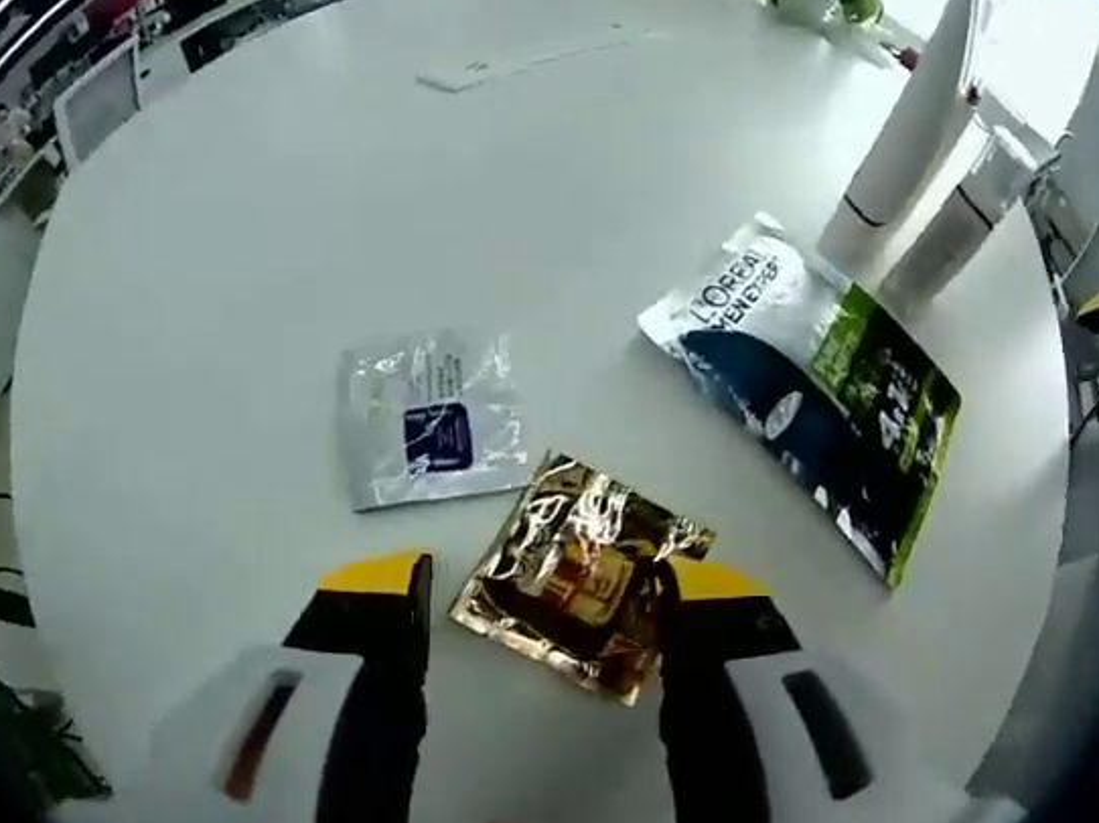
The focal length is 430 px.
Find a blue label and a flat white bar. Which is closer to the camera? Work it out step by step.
Blue label: at (430, 422), depth ~ 14.3 cm
Flat white bar: at (487, 65), depth ~ 27.9 cm
Compare the depths: 14.3 < 27.9
Closer to the camera: blue label
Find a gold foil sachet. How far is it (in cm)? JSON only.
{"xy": [578, 572], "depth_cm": 12.0}
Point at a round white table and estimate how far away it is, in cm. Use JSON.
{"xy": [284, 207], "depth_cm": 19.9}
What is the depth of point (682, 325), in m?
0.158
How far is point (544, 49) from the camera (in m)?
0.299
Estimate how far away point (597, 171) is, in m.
0.207
